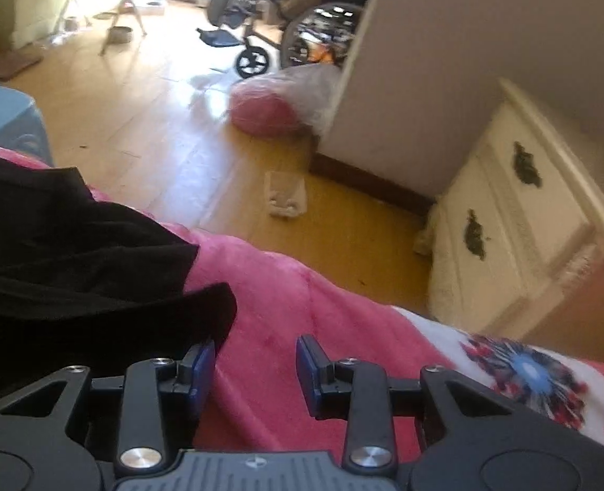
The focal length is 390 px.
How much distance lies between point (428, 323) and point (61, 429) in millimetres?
254

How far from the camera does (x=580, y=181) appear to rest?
0.47 metres

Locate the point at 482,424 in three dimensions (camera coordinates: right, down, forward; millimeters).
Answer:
(35, 33, 64)

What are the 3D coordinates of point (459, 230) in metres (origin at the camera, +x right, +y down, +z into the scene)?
(0.358, -0.035, 0.845)

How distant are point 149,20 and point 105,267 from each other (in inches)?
92.82

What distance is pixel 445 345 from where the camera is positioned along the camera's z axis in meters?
0.25

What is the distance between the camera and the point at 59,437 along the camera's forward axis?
53 mm

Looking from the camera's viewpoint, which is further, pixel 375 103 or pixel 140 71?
pixel 140 71

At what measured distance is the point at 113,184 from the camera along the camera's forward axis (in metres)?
0.95

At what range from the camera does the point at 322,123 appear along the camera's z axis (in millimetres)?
1253

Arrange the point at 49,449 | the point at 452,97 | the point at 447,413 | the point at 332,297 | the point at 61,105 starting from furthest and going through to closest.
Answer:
the point at 61,105, the point at 452,97, the point at 332,297, the point at 447,413, the point at 49,449

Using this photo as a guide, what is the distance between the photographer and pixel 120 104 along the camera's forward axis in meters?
1.24

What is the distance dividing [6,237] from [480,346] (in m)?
0.33

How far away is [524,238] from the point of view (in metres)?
0.59

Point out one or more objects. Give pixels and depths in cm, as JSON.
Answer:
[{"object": "blanket", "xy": [313, 311], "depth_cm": 23.3}, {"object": "wooden floor", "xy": [165, 126], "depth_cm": 120.7}]

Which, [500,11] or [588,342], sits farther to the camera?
[500,11]

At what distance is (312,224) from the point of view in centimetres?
105.6

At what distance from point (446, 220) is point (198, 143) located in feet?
2.52
